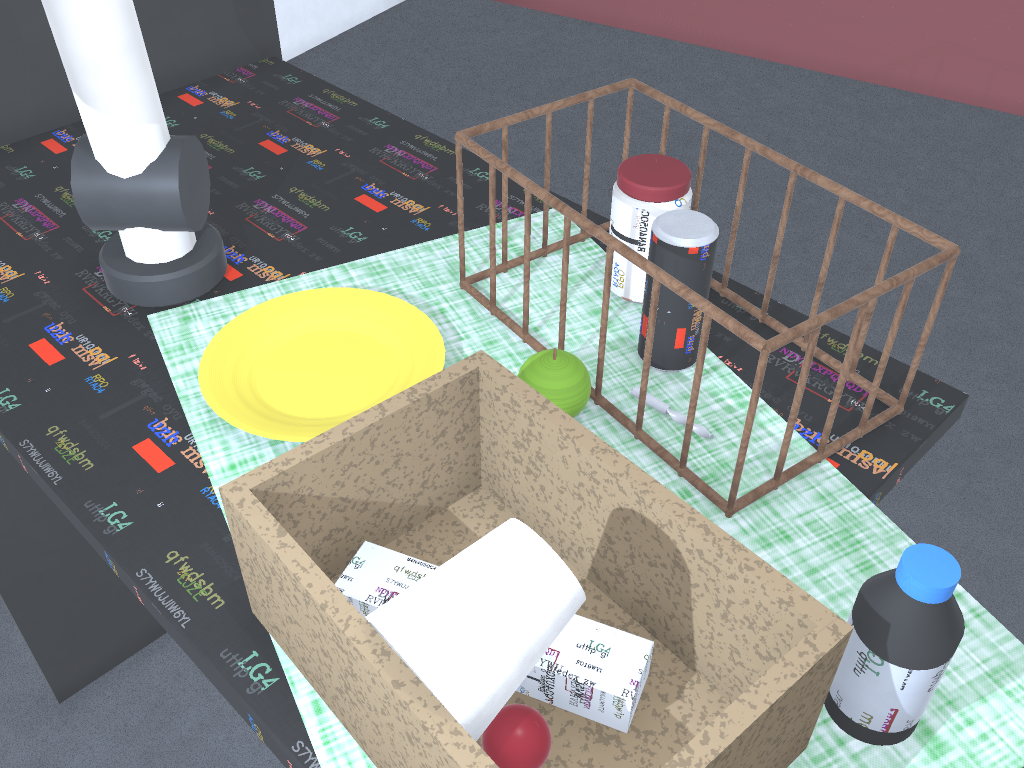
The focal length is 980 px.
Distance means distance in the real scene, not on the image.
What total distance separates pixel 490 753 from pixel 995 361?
2.179 m

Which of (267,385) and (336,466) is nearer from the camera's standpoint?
(336,466)

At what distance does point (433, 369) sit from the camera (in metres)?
0.816

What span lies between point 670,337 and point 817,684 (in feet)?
1.185

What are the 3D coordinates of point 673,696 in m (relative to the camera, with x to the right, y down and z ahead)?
(0.099, 0.192, 0.602)

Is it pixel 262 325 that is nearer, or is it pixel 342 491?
pixel 342 491

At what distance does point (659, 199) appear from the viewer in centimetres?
84.3

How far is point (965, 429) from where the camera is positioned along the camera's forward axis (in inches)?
85.65

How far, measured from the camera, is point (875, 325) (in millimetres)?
2465

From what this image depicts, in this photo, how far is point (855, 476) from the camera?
75.0 cm

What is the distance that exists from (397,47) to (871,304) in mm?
3356

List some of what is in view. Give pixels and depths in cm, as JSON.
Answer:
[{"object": "cup", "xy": [482, 621], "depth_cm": 46.9}, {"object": "bottle", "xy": [897, 647], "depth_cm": 52.4}]

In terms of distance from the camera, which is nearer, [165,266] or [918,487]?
[165,266]

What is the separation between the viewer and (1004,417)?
2.207 m

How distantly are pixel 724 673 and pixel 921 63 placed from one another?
3418 millimetres

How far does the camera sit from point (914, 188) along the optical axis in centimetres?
299.5

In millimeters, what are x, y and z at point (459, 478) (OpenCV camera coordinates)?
(-38, 69, 711)

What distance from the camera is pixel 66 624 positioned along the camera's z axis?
1.574m
